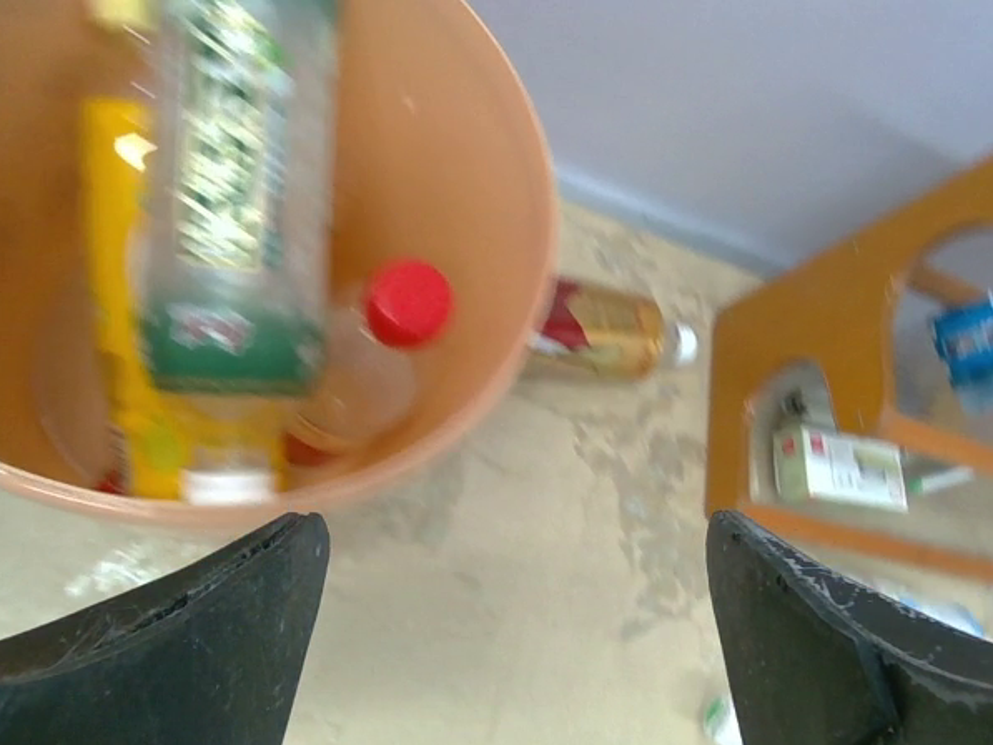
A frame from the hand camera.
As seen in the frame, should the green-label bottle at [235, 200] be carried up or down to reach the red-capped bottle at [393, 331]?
down
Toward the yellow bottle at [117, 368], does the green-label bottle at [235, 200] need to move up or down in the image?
down
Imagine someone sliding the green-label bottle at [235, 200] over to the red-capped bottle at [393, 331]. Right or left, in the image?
right
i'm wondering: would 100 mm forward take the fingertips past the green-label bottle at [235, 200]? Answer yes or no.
No
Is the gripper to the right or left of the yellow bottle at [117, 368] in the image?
right
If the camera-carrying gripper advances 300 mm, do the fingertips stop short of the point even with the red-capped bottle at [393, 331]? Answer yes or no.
No
